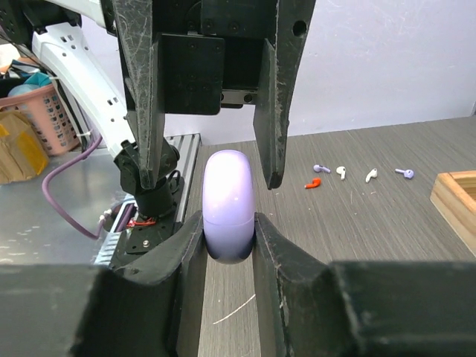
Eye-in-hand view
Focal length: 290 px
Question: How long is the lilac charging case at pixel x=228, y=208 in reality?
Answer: It's 46 mm long.

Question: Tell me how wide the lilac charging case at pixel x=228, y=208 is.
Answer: It's about 20 mm across.

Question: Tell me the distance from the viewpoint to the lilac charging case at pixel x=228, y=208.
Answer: The lilac charging case at pixel x=228, y=208 sits about 108 mm away.

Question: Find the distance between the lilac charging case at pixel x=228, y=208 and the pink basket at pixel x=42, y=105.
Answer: About 775 mm.

